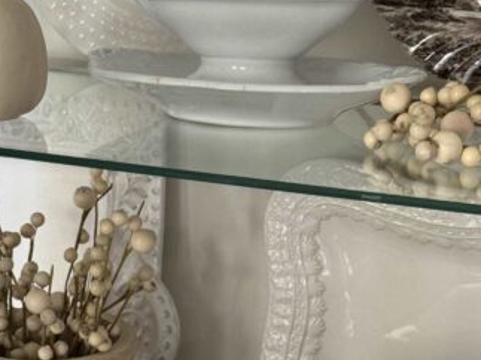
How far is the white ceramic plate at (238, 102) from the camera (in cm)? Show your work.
Endpoints: (90, 68), (426, 78)
True span ≈ 16.5 cm
Span in the image = √((426 - 90)² + (78 - 68)²) = 336 px
Focal length ≈ 1270 px
Distance from the camera = focal length · true span / span in the image = 1270 · 16.5 / 336 = 62.4 cm
